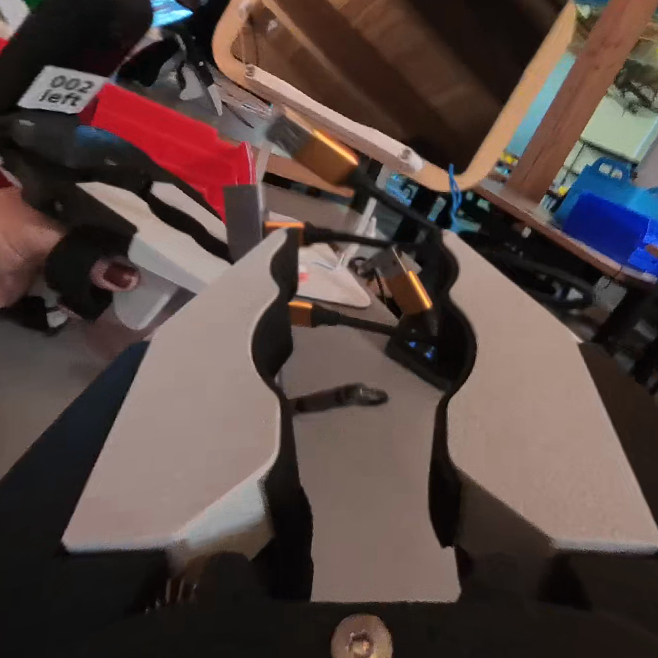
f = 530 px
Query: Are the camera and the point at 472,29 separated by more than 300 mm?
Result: Yes
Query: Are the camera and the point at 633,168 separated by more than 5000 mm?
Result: No
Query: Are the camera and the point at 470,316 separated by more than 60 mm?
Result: Yes
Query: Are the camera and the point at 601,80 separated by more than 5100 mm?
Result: No
